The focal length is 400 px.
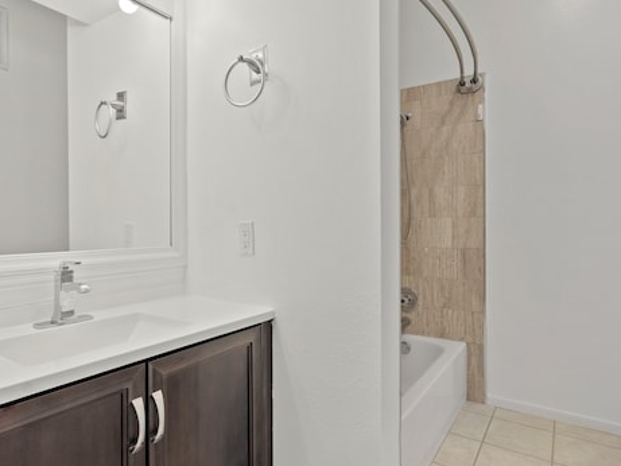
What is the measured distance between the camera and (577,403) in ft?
7.17

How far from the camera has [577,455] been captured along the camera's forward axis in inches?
74.4

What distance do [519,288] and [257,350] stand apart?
5.60ft

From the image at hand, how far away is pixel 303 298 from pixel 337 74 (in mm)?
717

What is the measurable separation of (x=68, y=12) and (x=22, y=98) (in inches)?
14.3

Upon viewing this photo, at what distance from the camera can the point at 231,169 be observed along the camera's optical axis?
154 cm

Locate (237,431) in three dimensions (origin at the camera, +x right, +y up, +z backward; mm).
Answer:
(-222, -607, -1234)

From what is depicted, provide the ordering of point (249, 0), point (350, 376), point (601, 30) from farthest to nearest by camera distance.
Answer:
point (601, 30), point (249, 0), point (350, 376)

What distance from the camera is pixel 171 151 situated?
1.66 metres

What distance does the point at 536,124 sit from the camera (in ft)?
7.42

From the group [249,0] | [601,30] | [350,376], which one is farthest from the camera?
[601,30]

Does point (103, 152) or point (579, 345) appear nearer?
point (103, 152)

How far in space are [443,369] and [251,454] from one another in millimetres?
1177

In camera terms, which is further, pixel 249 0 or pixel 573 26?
pixel 573 26

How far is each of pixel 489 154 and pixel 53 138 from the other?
7.21 ft

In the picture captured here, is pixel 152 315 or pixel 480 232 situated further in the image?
pixel 480 232

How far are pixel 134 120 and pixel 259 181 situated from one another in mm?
593

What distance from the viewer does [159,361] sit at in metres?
1.01

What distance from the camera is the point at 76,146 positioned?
143cm

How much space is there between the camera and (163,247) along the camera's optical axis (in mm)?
1635

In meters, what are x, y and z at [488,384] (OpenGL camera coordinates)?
(1.07, -0.91, -2.43)

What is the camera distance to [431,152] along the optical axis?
257 centimetres

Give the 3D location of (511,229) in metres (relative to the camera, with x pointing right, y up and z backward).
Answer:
(1.16, 0.02, -2.35)
